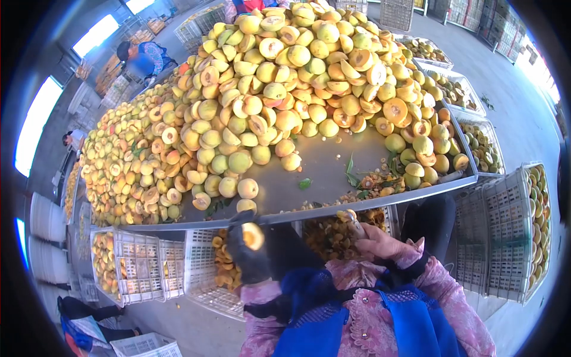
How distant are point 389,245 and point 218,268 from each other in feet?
2.901

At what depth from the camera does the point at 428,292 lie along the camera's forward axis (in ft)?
0.836

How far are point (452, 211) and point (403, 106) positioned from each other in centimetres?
32.0

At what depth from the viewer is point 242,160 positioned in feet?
1.703

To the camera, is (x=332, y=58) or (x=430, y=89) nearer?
(x=332, y=58)

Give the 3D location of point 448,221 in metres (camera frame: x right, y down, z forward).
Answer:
(0.407, 0.101, 0.345)

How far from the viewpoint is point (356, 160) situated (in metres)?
0.502

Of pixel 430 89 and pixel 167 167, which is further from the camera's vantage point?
pixel 167 167

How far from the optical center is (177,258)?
0.803 metres

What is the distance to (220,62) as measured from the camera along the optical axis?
420 mm

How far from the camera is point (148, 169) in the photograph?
1.880 feet

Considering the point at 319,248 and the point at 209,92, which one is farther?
the point at 319,248

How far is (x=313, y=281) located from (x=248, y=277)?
178mm

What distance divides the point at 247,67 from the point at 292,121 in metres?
0.202

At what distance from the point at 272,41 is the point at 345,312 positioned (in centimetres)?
61.7

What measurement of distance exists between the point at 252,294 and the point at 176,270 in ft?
2.527

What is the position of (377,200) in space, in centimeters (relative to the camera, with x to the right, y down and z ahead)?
(20.3, 4.2, 40.8)

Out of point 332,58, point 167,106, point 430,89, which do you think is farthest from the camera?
point 167,106

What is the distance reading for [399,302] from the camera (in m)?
0.194

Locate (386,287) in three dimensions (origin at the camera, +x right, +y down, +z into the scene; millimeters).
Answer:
(185, 207, 287)

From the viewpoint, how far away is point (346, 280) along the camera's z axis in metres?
0.348

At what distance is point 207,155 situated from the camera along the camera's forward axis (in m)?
0.521

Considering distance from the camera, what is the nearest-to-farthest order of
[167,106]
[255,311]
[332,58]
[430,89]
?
[255,311] < [332,58] < [430,89] < [167,106]
